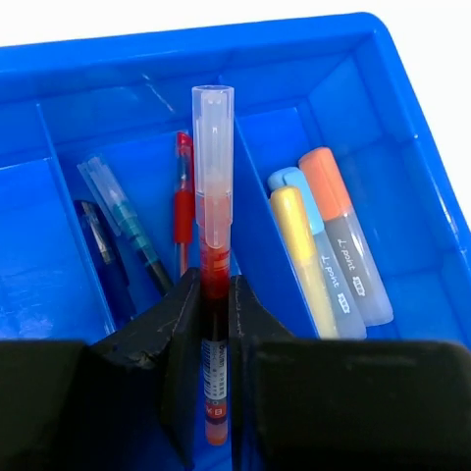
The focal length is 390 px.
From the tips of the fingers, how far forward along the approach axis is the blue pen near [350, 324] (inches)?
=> 1.1 inches
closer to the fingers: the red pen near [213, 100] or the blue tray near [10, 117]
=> The red pen
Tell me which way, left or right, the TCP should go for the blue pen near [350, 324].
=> Right
